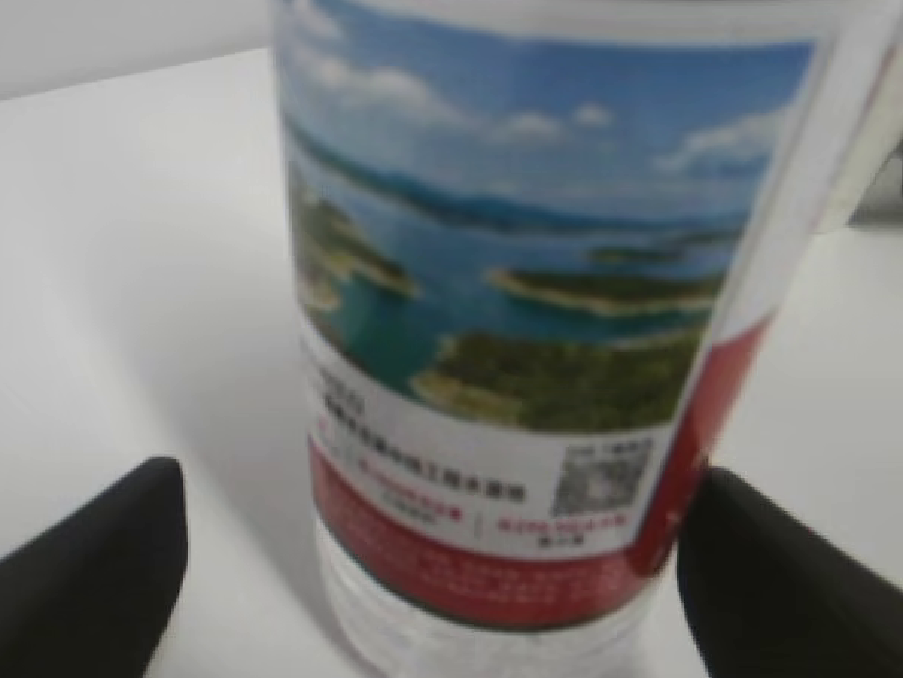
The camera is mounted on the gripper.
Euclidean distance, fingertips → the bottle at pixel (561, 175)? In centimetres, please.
7.7 centimetres
